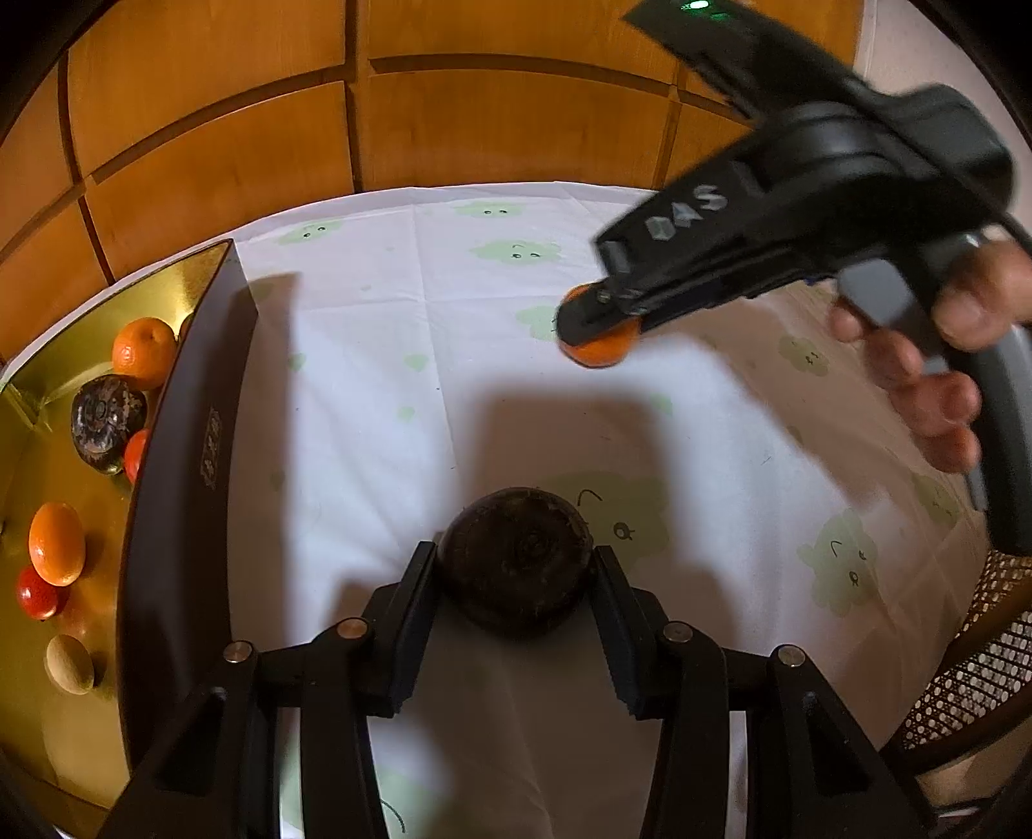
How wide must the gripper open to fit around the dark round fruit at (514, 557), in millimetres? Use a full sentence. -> In reality, the dark round fruit at (514, 557) is 43 mm wide.
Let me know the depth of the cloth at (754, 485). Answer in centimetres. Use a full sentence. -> Along the camera's viewing axis, the cloth at (754, 485) is 15.5 cm out.
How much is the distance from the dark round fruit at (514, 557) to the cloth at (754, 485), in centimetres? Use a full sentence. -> Measured point to point, the dark round fruit at (514, 557) and the cloth at (754, 485) are 12.1 cm apart.
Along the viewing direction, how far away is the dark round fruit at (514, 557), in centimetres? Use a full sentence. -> Looking through the camera, the dark round fruit at (514, 557) is about 10.4 cm away.
